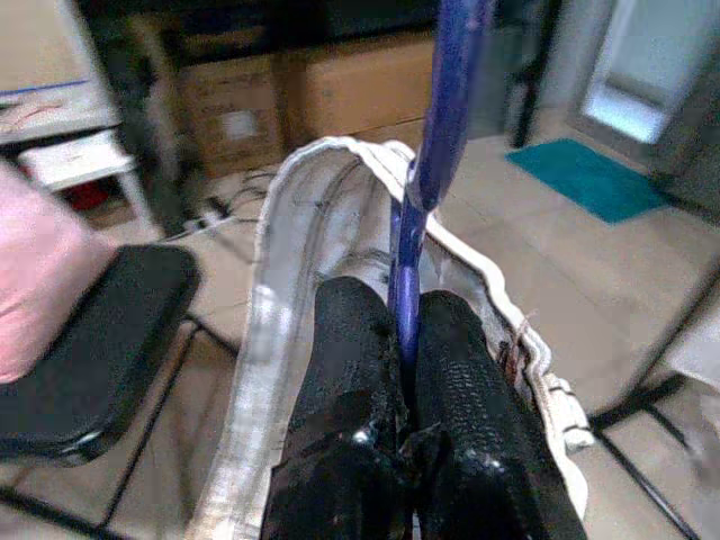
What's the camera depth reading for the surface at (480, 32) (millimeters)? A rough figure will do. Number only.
58
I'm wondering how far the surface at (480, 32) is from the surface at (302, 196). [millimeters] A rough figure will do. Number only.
104
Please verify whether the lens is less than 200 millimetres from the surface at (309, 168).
yes
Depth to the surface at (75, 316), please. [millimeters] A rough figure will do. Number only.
678
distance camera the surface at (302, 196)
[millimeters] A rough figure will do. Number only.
156
